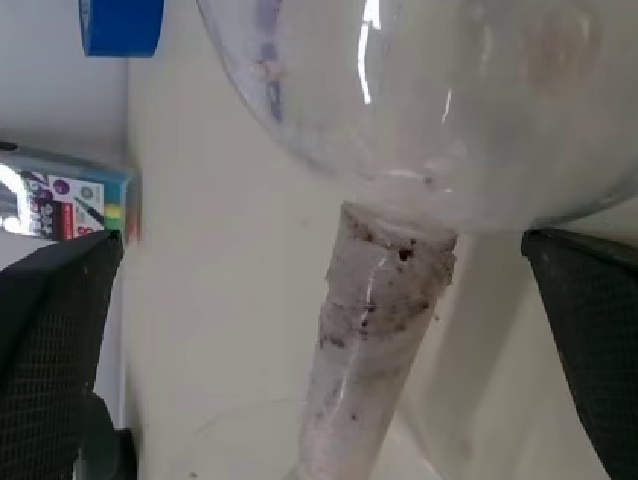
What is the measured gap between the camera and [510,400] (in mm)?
114

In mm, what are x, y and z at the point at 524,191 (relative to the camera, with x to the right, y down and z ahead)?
(33, -8, 99)

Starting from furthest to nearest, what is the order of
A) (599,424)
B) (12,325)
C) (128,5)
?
(128,5)
(599,424)
(12,325)

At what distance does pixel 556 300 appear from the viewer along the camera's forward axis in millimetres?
90

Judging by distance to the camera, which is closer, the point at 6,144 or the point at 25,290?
the point at 25,290

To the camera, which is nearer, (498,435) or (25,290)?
(25,290)

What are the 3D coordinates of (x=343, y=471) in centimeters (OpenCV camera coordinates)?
(0.5, 4.4, 12.0)

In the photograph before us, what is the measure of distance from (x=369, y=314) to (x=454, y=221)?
2.1cm

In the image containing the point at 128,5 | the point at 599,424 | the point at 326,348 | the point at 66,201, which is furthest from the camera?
the point at 66,201

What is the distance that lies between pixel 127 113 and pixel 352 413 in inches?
18.29

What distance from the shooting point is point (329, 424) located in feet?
0.385

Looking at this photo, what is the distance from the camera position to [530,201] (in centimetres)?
10.0

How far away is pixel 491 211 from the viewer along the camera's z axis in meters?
0.105

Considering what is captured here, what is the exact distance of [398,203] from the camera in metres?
0.099

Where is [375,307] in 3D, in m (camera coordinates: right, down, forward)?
(0.009, 0.011, 0.102)

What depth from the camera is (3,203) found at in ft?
1.545

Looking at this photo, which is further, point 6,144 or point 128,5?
point 6,144

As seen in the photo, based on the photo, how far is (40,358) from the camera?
0.066 m

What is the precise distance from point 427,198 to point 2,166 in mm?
447

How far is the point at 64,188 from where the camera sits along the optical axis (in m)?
0.454

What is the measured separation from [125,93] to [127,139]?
0.041 metres

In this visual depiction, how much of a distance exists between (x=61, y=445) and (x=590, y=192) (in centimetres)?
8.2
